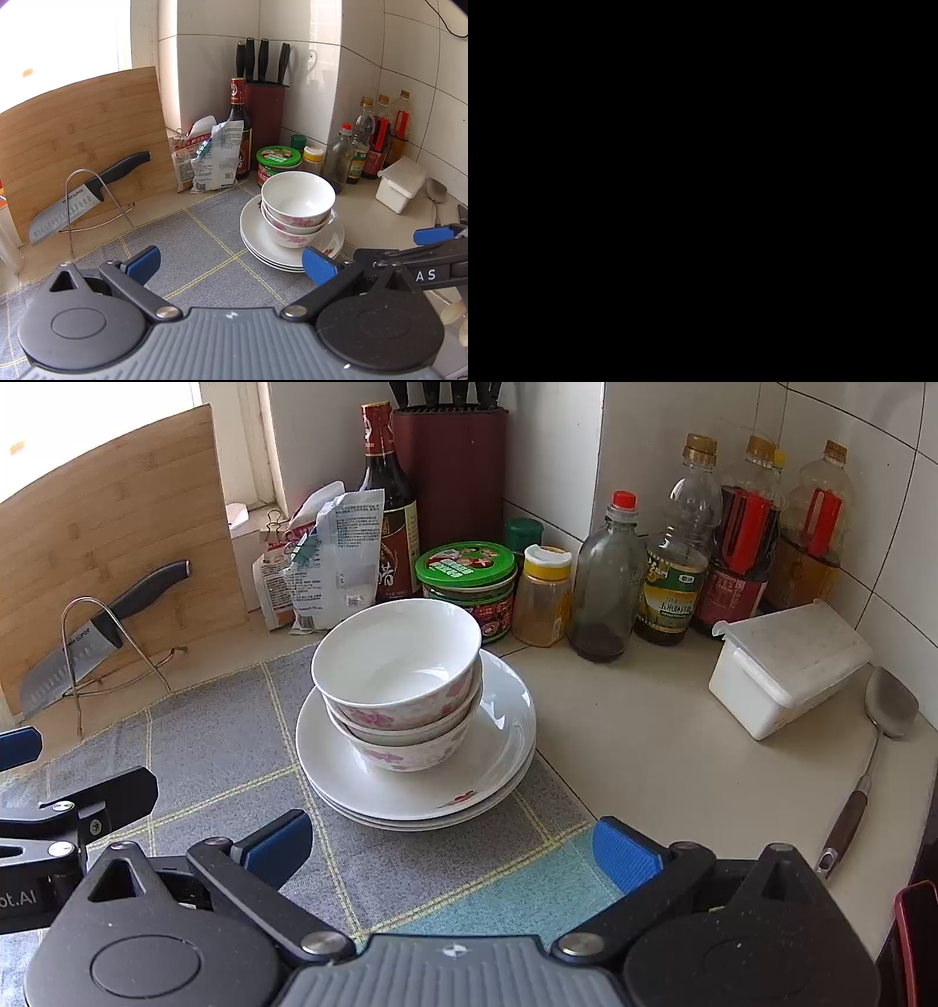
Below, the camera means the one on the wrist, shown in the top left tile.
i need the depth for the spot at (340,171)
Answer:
I'd estimate 0.476m.
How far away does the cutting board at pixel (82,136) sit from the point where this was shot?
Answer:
Depth: 0.312m.
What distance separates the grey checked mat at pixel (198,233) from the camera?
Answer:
Maybe 0.397m.
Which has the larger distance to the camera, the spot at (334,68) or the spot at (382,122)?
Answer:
I think the spot at (382,122).
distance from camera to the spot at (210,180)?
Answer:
Approximately 0.487m.
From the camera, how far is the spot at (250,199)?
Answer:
The depth is 0.486m.
